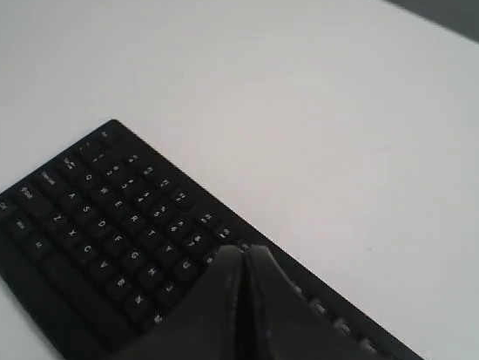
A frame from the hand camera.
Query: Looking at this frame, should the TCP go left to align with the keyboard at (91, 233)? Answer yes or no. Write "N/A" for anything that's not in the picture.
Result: Yes.
